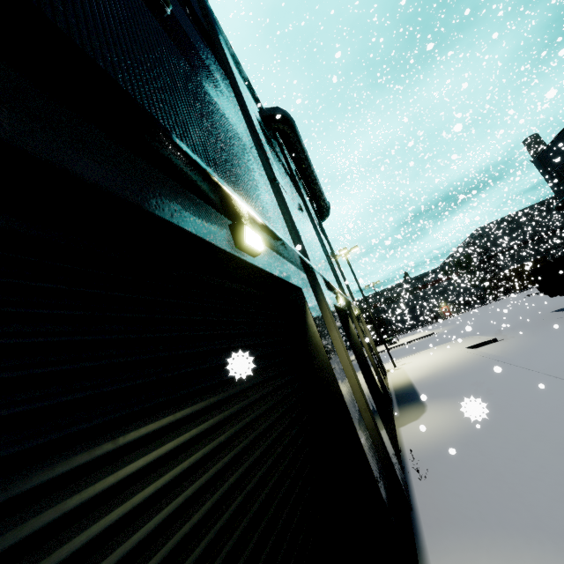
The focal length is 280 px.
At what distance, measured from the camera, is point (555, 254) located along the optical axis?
3706cm

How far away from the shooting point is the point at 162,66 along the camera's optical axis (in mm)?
3180

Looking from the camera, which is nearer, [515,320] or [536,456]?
[536,456]

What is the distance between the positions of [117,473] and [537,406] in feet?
31.8

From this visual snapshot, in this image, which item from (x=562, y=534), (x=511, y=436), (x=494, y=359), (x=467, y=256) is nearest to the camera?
(x=562, y=534)

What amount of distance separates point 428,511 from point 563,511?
6.13 ft

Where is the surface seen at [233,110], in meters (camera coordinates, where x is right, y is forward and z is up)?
(-1.13, 6.61, 4.02)

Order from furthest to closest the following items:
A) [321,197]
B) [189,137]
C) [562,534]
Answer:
[321,197] → [562,534] → [189,137]

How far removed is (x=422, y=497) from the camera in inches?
211

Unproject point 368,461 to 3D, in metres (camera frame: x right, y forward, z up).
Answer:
(1.39, 4.52, -2.87)

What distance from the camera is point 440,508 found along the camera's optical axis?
4918 mm

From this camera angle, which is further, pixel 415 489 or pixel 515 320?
pixel 515 320

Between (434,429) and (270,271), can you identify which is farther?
(434,429)

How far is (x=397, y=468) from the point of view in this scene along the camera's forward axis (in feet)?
18.5

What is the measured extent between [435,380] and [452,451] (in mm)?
8641

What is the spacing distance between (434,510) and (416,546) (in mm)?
865

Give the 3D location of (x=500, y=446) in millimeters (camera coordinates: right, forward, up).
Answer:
(4717, 6074, -3540)

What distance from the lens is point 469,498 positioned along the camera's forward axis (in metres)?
4.89

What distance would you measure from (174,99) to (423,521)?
7189mm

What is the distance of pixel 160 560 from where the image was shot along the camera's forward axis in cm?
132

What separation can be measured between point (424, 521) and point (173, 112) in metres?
6.99

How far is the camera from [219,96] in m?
5.68

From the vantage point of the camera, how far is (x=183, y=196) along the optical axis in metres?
2.31
